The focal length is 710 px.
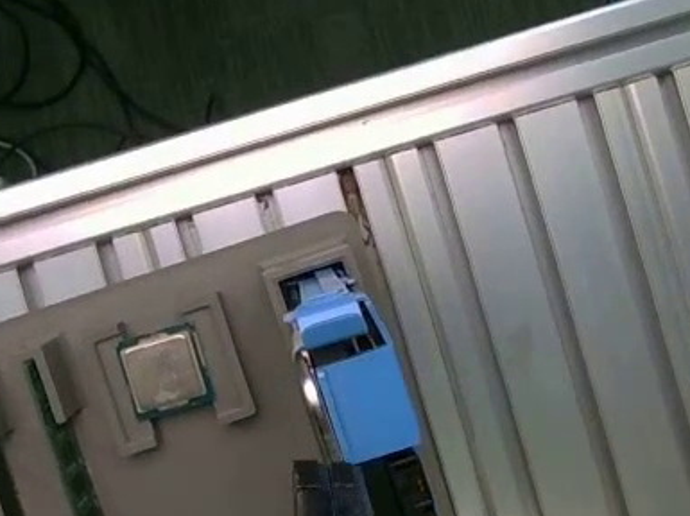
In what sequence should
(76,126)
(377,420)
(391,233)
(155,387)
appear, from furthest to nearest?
(76,126), (391,233), (155,387), (377,420)

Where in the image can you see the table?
[612,190]

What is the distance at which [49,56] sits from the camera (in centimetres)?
113.0

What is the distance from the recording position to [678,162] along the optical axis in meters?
0.349

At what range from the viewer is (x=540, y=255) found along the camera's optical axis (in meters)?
0.349

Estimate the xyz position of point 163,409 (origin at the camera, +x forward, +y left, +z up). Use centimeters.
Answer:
(31.8, 8.2, -6.8)

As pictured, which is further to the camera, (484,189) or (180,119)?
(180,119)

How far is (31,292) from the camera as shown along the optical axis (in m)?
0.330

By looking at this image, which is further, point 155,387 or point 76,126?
point 76,126

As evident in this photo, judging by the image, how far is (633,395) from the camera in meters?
0.355

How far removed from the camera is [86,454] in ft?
1.075

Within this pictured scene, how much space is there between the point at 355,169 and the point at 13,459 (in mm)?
211

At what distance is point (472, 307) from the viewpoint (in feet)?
1.143

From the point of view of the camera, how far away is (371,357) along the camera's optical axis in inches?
7.14

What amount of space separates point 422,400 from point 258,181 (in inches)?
5.13

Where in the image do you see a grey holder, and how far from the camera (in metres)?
(208, 486), 0.333 metres

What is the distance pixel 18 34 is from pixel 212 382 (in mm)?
1032

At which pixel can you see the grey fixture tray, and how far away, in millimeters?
(226, 264), 328 millimeters

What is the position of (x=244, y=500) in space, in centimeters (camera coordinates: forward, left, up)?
(33.5, 4.7, -11.3)

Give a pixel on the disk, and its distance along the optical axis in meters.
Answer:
(355, 389), 0.181 meters

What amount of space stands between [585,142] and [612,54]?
0.044 metres
